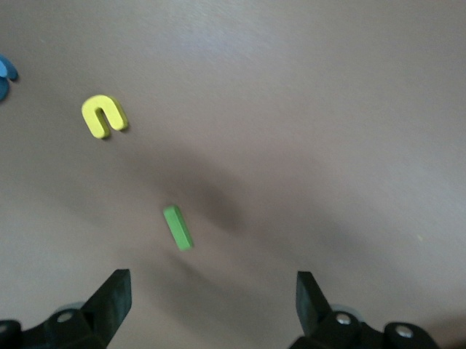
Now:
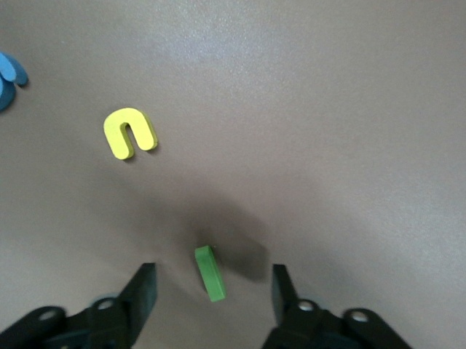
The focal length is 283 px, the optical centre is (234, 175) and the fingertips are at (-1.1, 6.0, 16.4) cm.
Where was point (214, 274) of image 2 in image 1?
[180, 229]
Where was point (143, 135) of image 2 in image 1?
[114, 118]
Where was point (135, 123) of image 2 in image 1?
[106, 107]
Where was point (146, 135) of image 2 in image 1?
[117, 117]
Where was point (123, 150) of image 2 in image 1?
[99, 130]
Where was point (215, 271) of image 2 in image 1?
[182, 226]
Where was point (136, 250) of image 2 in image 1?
[110, 209]
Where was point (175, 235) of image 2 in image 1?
[146, 198]
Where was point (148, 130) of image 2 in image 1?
[118, 113]
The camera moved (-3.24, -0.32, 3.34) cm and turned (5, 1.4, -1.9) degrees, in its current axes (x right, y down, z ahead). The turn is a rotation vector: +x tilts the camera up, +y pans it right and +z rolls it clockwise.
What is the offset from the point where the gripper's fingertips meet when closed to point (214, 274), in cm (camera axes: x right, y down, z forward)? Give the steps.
Match in image 1: (180, 229)
Lens distortion: small
Corrected for the turn = (180, 229) rotated by (-5, -1.4, 1.9) degrees = (169, 253)
Disparity in x = 169 - 214 = -45 px
Pixels from centre = 169 - 234 = -65 px
Depth = (focal length * move right - pixels from centre * move ahead) / disparity = (283 * (-3.24) - (-65) * 3.34) / (-45) = (-916.92 - (-217.1)) / (-45) = -699.82 / (-45) = 15.6 cm
Right of the camera = (x - centre x) * depth / focal length = (214 - 234) * 15.6 / 283 = -1.1 cm
Down from the camera = (y - centre y) * depth / focal length = (274 - 175) * 15.6 / 283 = 5.5 cm
From the fingertips = (right, down, depth) - fingertips = (-1.1, 5.5, 15.6) - (-1.1, 6.0, 16.4) = (0.0, -0.5, -0.8) cm
Between the fingers? yes
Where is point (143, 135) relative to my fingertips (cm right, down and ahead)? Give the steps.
Match in image 1: (114, 118)
Lens distortion: small
Corrected for the turn = (114, 118) rotated by (-5, -1.4, 1.9) degrees = (109, 139)
Disparity in x = 109 - 143 = -34 px
Pixels from centre = 109 - 234 = -125 px
Depth = (focal length * move right - pixels from centre * move ahead) / disparity = (283 * (-3.24) - (-125) * 3.34) / (-34) = (-916.92 - (-417.5)) / (-34) = -499.42 / (-34) = 14.7 cm
Right of the camera = (x - centre x) * depth / focal length = (143 - 234) * 14.7 / 283 = -4.7 cm
Down from the camera = (y - centre y) * depth / focal length = (135 - 175) * 14.7 / 283 = -2.1 cm
From the fingertips = (right, down, depth) - fingertips = (-4.7, -2.1, 14.7) - (-1.1, 6.0, 16.4) = (-3.6, -8.1, -1.7) cm
Between the fingers? no
